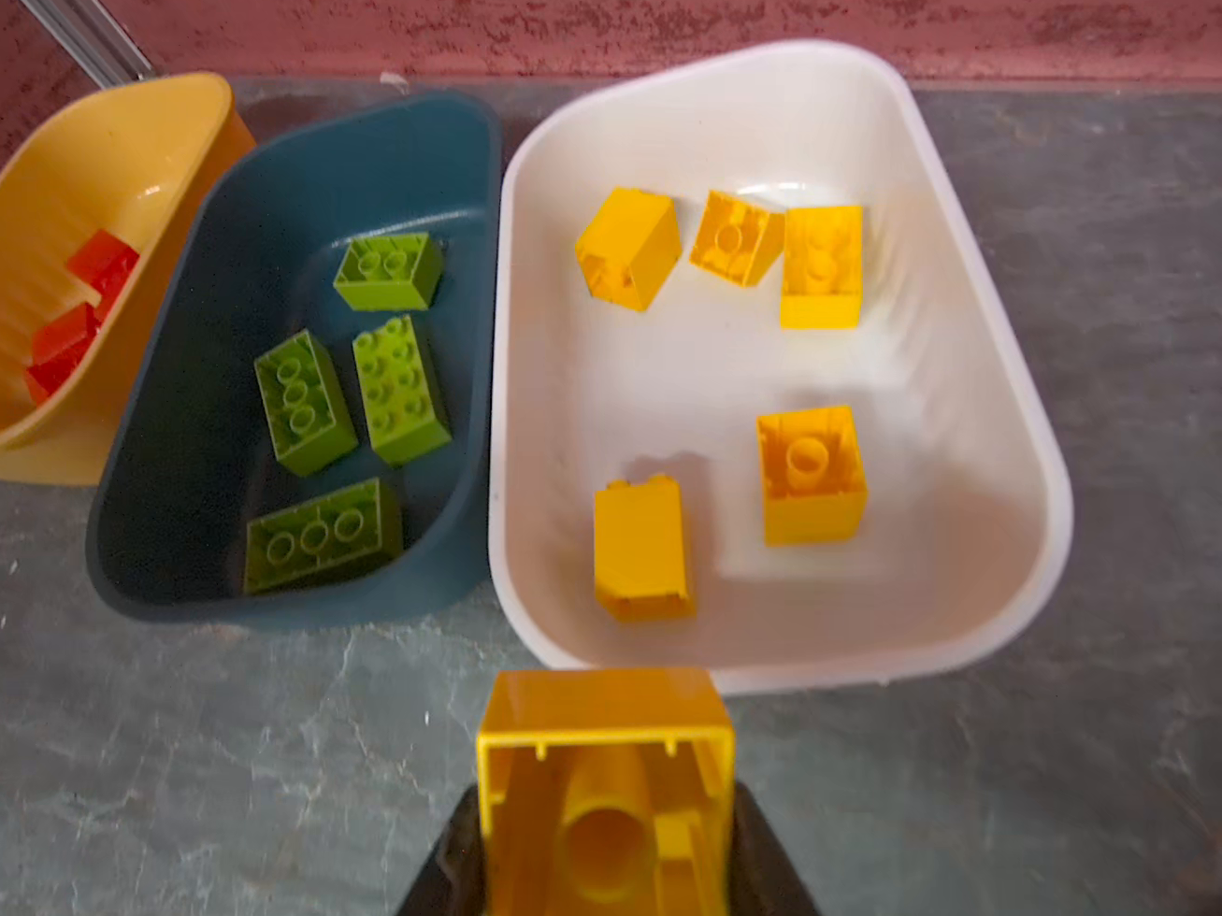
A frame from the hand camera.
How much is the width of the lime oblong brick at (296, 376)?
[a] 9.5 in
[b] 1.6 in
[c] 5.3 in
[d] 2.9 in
[b]
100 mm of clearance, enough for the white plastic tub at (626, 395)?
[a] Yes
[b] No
[b]
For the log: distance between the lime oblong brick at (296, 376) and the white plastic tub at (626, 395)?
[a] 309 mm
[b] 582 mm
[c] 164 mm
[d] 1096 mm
[c]
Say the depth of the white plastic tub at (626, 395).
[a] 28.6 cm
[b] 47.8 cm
[a]
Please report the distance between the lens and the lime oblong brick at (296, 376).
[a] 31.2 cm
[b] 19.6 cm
[a]
